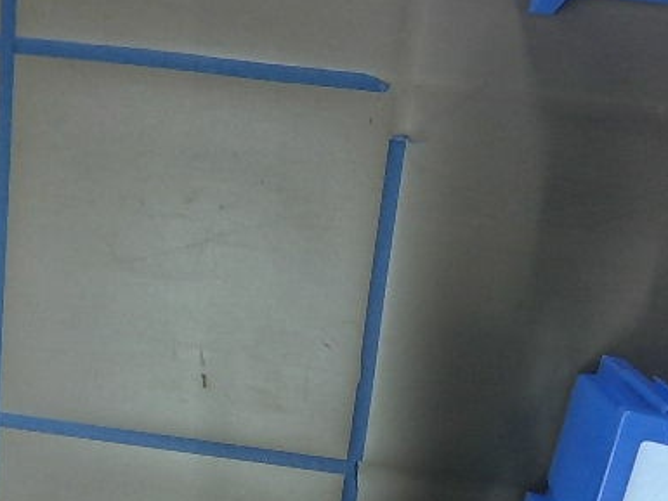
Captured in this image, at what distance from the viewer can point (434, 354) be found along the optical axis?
1.603 ft

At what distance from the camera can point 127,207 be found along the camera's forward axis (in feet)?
1.64

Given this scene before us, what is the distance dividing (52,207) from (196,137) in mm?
101

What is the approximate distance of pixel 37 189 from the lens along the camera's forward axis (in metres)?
0.50

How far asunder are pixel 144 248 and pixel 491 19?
0.809 ft

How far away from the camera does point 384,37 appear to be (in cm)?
47.4

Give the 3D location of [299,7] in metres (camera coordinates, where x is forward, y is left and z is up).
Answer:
(0.478, 0.020, 0.140)

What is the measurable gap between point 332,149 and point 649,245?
195 millimetres

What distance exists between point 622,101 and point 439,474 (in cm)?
24.8

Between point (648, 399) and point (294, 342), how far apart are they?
0.21 meters

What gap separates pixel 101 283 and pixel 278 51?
0.18 meters

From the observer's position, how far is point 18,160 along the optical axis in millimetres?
503

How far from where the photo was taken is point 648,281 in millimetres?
472

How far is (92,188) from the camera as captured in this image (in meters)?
0.50

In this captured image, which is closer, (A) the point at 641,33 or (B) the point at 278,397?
(A) the point at 641,33

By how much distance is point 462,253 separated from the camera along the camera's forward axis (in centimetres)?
48.1

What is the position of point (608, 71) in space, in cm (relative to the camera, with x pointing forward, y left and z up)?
(46.3, -15.6, 10.1)

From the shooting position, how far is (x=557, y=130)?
1.539 ft

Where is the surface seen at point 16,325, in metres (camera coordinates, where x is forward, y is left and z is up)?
(0.514, 0.203, -0.048)
